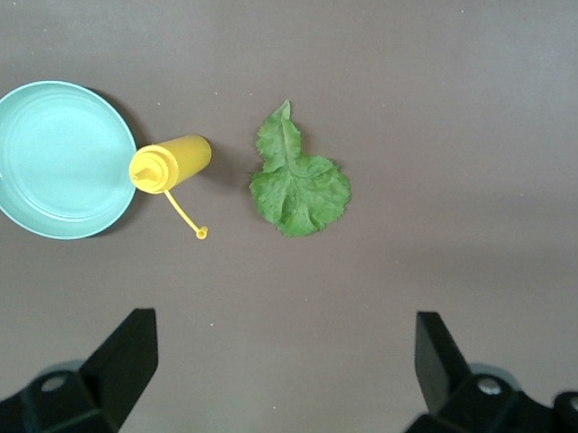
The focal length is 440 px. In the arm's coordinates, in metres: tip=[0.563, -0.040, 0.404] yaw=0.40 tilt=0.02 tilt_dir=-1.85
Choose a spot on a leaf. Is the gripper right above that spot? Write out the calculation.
Leaf: at (302, 192)
Where the gripper would land: (311, 167)
Offset right in the image ≈ -0.013 m
Offset up in the image ≈ -0.033 m
Image right, in the arm's axes = (cos(yaw), sin(yaw)) = (cos(0.40), sin(0.40)) = (0.921, 0.389)
Image up, in the arm's axes = (-sin(yaw), cos(yaw)) = (-0.389, 0.921)
Move = offset right · image right + offset up · image up = -0.013 · (0.921, 0.389) + (-0.033) · (-0.389, 0.921) = (0.001, -0.035) m
Target = tip + move = (0.563, -0.040) + (0.001, -0.035) = (0.564, -0.075) m
Distance to move = √(0.001² + (-0.035)²) = 0.035 m
Lined up (within 0.02 m)? 0.035 ≥ 0.02, so no
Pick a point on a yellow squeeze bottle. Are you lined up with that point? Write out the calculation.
Yellow squeeze bottle: at (162, 165)
Where the gripper would land: (311, 167)
Offset right in the image ≈ -0.138 m
Offset up in the image ≈ 0.023 m
Image right, in the arm's axes = (cos(yaw), sin(yaw)) = (cos(0.40), sin(0.40)) = (0.921, 0.389)
Image up, in the arm's axes = (-sin(yaw), cos(yaw)) = (-0.389, 0.921)
Move = offset right · image right + offset up · image up = -0.138 · (0.921, 0.389) + 0.023 · (-0.389, 0.921) = (-0.136, -0.032) m
Target = tip + move = (0.563, -0.040) + (-0.136, -0.032) = (0.427, -0.072) m
Distance to move = √((-0.136)² + (-0.032)²) = 0.140 m
Lined up (within 0.02 m)? 0.140 ≥ 0.02, so no
